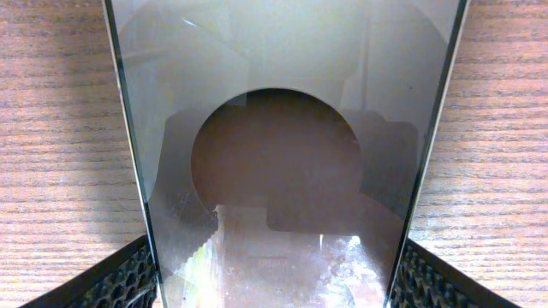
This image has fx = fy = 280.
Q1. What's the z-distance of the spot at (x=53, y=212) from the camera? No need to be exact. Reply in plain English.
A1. The camera is separated from the spot at (x=53, y=212) by 9 cm.

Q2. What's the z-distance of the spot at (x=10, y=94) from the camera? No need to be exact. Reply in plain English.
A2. The camera is separated from the spot at (x=10, y=94) by 8 cm.

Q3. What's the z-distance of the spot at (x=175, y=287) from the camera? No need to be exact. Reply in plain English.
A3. The camera is separated from the spot at (x=175, y=287) by 9 cm.

